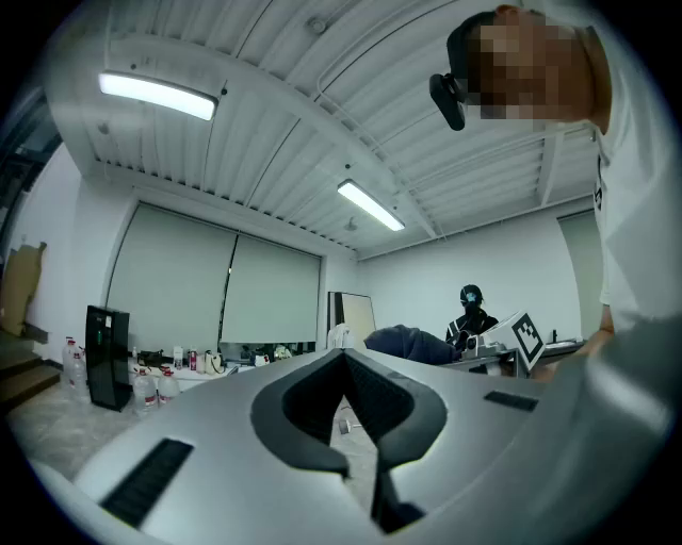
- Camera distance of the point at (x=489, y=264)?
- 214.8cm.
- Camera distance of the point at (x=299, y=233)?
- 307.1cm.
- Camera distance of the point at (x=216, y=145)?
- 125.0cm.
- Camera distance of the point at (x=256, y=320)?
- 246.6cm.
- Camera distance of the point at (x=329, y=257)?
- 357.1cm.
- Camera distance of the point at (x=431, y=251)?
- 295.5cm.
